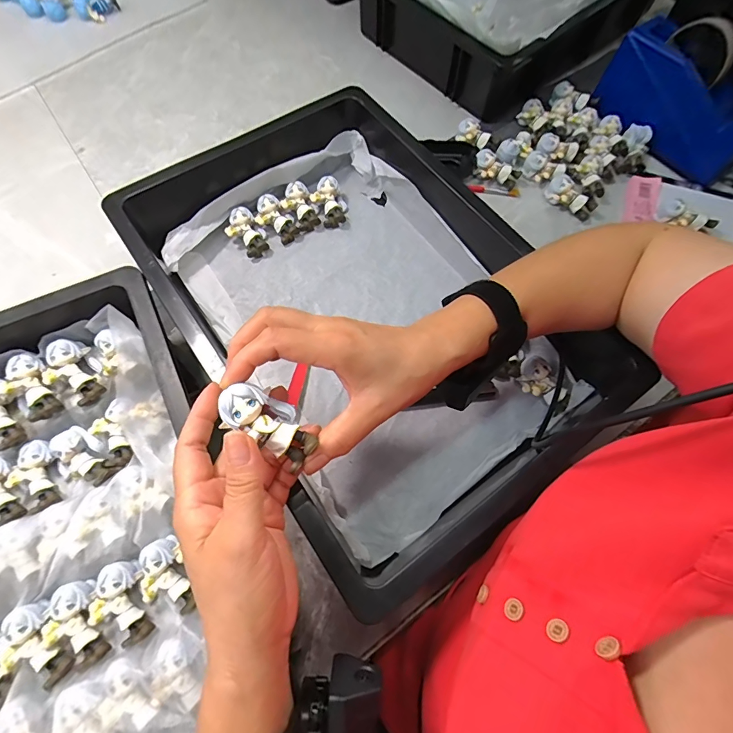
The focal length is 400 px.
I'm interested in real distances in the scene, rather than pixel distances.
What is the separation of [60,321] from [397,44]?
0.544 meters

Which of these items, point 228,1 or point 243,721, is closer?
point 243,721

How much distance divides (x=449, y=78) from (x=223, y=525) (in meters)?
0.588

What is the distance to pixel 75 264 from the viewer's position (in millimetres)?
455

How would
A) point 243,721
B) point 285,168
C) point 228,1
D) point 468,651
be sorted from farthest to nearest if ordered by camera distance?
point 228,1 → point 285,168 → point 468,651 → point 243,721

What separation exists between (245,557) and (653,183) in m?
0.562

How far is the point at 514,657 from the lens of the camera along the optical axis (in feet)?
0.700

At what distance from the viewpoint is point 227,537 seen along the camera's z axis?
0.190 metres

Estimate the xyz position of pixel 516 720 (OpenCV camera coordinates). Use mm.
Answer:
(72, 170, 192)

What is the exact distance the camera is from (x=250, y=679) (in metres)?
0.184

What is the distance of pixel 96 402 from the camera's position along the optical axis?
36.6 centimetres

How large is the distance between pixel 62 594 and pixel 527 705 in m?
0.330

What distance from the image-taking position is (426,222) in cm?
45.9

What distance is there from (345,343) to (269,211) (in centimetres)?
30.1

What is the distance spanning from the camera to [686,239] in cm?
28.1

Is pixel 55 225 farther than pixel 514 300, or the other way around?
pixel 55 225

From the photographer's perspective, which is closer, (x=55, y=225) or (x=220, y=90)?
(x=55, y=225)

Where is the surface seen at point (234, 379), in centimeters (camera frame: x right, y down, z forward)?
(-7.7, 0.8, 23.1)

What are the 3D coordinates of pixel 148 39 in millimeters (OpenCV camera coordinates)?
(-319, -479, 585)

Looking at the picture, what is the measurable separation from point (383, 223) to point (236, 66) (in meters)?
0.341

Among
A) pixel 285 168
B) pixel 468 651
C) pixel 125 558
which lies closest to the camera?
pixel 468 651

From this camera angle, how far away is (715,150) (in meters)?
0.443

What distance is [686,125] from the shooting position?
41.1 centimetres
